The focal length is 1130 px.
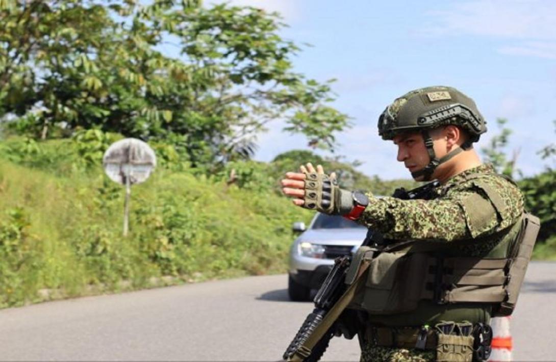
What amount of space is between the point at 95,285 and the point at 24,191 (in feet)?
9.42

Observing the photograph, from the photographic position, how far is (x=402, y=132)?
12.2 ft

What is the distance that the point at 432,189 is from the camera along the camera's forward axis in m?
3.81

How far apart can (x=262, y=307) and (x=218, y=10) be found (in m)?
15.7

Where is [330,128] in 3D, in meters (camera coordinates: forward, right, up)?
(30.28, 1.41, 1.41)

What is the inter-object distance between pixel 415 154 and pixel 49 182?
1612cm

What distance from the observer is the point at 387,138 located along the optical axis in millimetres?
3811

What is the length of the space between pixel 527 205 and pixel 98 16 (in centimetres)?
1488

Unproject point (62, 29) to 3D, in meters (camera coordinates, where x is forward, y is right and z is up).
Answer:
(19.33, -3.70, 2.60)

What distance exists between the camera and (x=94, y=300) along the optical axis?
15289mm

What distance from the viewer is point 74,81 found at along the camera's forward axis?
82.1 ft

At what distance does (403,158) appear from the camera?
3.79m

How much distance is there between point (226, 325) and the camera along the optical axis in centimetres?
1225

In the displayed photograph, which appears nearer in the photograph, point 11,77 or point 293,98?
point 11,77

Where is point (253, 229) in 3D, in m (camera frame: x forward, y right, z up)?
(24.83, -0.55, -1.06)

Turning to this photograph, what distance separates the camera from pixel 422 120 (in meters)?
3.66

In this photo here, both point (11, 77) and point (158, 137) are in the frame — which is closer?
point (11, 77)

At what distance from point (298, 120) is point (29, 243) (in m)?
15.1

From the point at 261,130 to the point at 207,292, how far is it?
14827 millimetres

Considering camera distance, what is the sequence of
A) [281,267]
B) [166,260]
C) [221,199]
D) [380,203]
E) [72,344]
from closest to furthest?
[380,203], [72,344], [166,260], [281,267], [221,199]

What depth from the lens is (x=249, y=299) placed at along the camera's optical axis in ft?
50.5

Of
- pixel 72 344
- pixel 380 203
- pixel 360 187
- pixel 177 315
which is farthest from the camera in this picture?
pixel 360 187

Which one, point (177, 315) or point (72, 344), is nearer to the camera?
point (72, 344)
